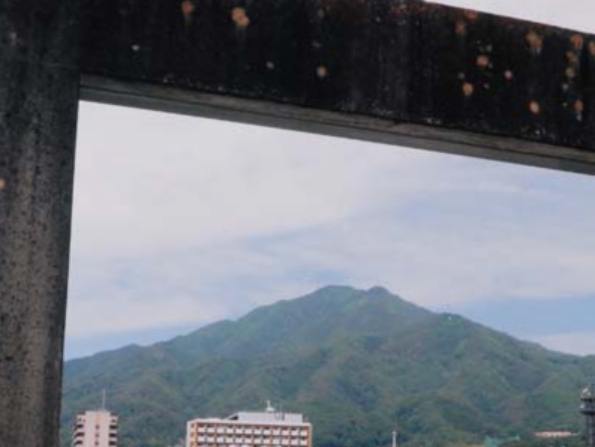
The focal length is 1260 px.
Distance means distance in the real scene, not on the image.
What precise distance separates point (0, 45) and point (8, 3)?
120mm

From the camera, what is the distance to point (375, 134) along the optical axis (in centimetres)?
395

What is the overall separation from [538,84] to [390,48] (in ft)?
1.71

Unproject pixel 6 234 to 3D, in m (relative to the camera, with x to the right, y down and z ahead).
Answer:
(-0.77, 0.03, 3.37)

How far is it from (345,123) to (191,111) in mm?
472

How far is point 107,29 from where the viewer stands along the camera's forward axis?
140 inches

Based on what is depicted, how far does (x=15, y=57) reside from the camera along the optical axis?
11.3ft

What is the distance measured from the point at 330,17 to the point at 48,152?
0.95 metres

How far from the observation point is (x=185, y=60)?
11.9 feet

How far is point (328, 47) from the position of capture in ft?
12.4

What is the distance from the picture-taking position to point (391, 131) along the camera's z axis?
3.93 m

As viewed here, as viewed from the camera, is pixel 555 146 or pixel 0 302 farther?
pixel 555 146

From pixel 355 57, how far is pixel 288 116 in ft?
0.89

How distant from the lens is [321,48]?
3773 mm

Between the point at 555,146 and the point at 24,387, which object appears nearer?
the point at 24,387

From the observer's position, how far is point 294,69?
147 inches

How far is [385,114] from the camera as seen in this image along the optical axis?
381 centimetres

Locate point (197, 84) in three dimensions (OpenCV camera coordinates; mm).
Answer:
(-288, -398, 3631)

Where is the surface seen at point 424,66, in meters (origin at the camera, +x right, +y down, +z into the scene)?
(0.39, -0.48, 3.89)

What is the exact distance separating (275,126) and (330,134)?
189 mm
